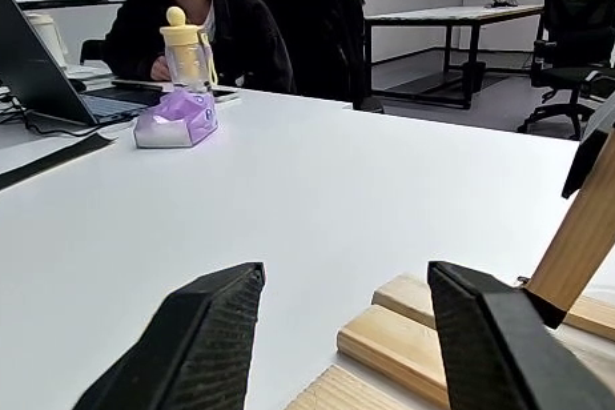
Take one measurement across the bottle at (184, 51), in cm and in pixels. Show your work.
True size ≈ 7.5 cm
Edge pixels: (165, 57), (202, 46)
Size in the image = √((202 - 165)² + (57 - 46)²) = 39 px
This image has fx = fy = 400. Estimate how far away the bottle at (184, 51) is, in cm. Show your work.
Depth = focal length × true size / size in the image = 400 × 7.5 / 39 = 76.9 cm
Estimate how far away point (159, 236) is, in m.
0.404
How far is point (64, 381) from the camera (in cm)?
25.3
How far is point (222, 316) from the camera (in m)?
0.077
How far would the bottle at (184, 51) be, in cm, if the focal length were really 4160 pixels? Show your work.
Depth = focal length × true size / size in the image = 4160 × 7.5 / 39 = 800.0 cm
